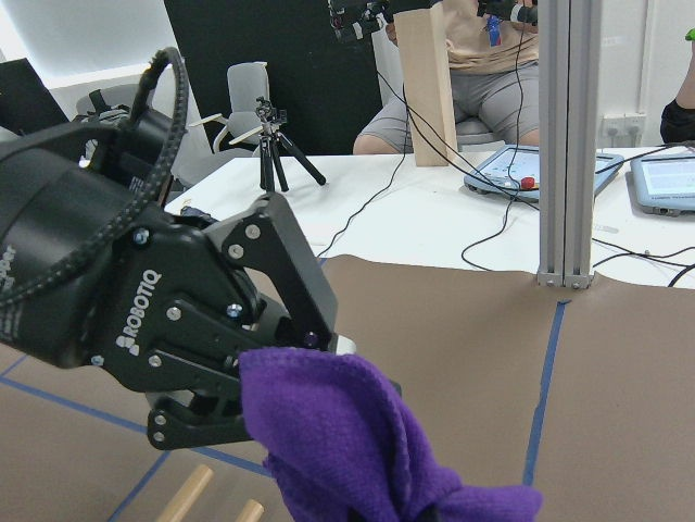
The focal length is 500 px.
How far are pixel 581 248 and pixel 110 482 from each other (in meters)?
0.64

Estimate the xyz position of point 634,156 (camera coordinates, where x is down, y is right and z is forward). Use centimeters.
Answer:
(-23.4, 64.8, 113.7)

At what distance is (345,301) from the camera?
77.9 cm

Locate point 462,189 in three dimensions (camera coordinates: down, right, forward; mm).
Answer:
(-170, 277, 1230)

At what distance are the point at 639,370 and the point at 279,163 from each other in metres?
1.04

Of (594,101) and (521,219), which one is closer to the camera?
(594,101)

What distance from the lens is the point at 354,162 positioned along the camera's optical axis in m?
1.52

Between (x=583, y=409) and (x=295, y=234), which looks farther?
(x=583, y=409)

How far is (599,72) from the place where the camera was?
53.1 cm

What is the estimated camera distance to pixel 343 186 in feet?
4.58

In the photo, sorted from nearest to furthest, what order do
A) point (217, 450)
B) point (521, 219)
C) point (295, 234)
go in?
point (295, 234), point (217, 450), point (521, 219)

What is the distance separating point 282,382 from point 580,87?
0.51 meters

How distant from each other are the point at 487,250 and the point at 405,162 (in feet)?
1.74

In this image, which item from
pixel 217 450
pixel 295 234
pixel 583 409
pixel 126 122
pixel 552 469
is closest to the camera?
pixel 295 234

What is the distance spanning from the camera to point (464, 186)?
1.24m

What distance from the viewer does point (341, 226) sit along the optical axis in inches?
47.42

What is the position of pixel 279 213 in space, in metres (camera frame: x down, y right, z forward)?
(-0.017, -0.025, 0.185)

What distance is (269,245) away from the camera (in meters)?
0.18

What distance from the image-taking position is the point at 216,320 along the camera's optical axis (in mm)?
192

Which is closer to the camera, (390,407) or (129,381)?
(390,407)

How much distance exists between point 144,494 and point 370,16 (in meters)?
1.14

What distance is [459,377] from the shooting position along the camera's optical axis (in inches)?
23.80

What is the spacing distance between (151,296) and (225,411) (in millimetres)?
56
